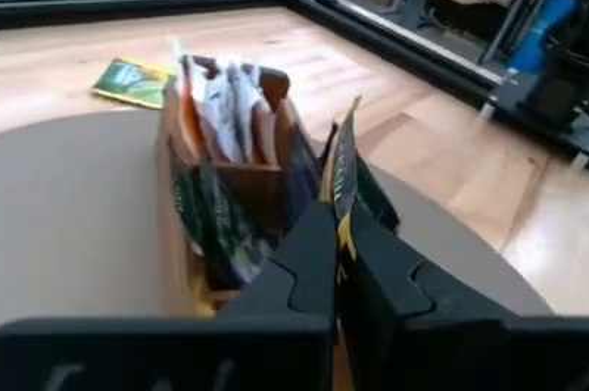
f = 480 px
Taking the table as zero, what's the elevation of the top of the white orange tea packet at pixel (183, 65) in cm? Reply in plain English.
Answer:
It reaches 7.8 centimeters.
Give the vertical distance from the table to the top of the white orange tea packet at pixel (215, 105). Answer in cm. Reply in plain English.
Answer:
Its top is 7.7 centimeters up.
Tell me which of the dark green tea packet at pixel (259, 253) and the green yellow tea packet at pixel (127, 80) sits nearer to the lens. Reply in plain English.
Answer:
The dark green tea packet, by the look of it.
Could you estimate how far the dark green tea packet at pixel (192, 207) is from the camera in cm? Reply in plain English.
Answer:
Roughly 18.0 centimeters.
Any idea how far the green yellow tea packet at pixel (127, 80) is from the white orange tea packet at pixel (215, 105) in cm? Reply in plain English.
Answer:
Roughly 16.1 centimeters.
